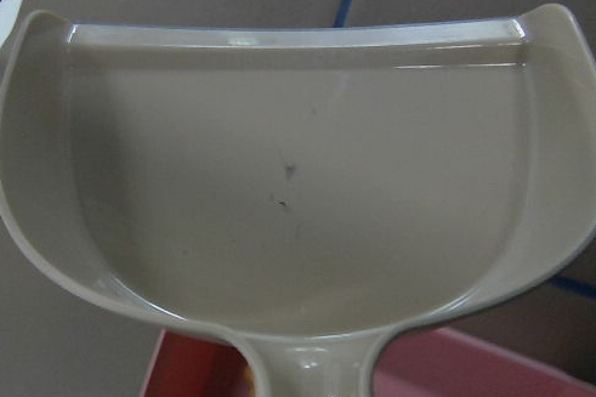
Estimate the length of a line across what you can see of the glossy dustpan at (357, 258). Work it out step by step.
Physical span ≈ 17.7 cm
Edge pixels: (34, 262), (573, 256)
Span in pixels = √((573 − 34)² + (262 − 256)²) = 539 px
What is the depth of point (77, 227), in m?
0.23
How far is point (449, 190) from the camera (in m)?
0.24
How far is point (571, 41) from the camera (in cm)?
24.7
